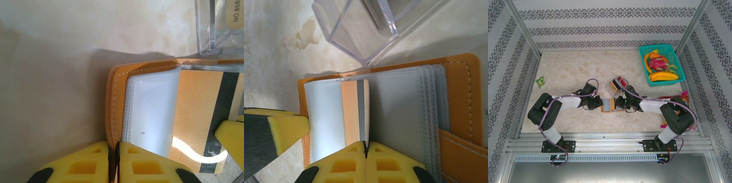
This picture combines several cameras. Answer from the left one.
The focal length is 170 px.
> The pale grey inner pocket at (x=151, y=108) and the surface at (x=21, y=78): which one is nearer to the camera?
The surface at (x=21, y=78).
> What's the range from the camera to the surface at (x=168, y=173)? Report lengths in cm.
Approx. 6.2 cm.
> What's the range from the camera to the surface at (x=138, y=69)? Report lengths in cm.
Approx. 8.4 cm.
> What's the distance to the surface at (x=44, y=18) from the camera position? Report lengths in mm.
Approx. 59 mm.
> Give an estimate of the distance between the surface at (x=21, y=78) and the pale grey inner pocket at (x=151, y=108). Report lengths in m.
Approx. 0.063 m.
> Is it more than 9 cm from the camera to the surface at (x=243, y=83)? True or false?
True.
